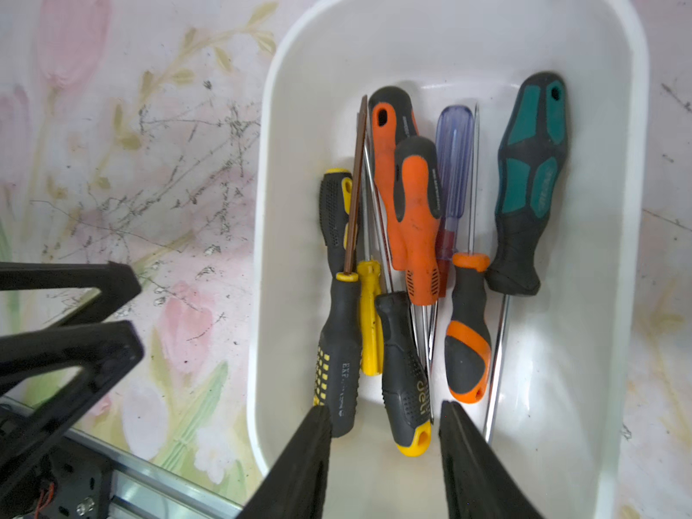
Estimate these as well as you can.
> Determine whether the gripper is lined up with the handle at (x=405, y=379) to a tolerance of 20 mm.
no
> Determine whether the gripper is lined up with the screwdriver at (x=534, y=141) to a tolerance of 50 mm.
no
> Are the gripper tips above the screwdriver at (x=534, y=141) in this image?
No.
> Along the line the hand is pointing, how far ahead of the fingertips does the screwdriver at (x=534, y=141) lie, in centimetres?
The fingertips would draw level with the screwdriver at (x=534, y=141) after a forward move of 9.0 cm.
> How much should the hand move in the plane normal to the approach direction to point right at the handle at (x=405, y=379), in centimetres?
The sideways and vertical offset from the gripper's axis to the handle at (x=405, y=379) is 1.2 cm right and 4.6 cm down.
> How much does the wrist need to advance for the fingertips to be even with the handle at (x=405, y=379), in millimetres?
To be level with the handle at (x=405, y=379), the gripper must still advance 56 mm.
